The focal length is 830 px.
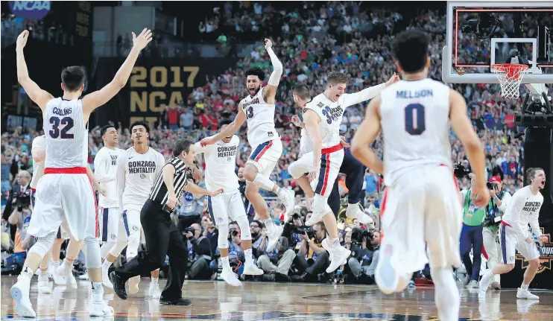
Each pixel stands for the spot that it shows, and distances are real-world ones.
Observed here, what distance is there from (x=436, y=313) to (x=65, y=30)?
27.3 meters

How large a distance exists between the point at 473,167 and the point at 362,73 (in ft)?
76.8

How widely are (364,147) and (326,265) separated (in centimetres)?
1085

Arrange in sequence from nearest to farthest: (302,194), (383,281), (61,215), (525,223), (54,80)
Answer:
1. (383,281)
2. (61,215)
3. (525,223)
4. (302,194)
5. (54,80)

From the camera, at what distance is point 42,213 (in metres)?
9.47

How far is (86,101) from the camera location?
9469 millimetres

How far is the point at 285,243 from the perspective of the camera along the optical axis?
1756cm

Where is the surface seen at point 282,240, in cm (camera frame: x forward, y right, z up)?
(1756, 13, -171)

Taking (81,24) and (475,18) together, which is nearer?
(475,18)

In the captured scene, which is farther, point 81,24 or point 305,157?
point 81,24

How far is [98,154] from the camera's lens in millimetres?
14797

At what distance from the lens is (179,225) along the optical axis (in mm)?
18688

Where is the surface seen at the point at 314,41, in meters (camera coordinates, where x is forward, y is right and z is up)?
(32.03, 1.45, 4.61)

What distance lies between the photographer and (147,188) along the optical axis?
1389cm

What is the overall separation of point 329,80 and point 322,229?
20.2ft

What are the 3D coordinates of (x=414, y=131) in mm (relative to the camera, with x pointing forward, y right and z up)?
(6559, 1094, 230)

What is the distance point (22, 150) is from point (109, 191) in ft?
46.5

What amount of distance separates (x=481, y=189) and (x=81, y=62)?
29.7 metres

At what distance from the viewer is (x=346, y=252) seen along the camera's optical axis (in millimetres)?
12461

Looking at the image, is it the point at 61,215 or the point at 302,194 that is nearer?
the point at 61,215

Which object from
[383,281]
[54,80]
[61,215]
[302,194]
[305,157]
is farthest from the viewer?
[54,80]

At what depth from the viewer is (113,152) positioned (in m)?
15.0

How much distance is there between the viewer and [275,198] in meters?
20.9
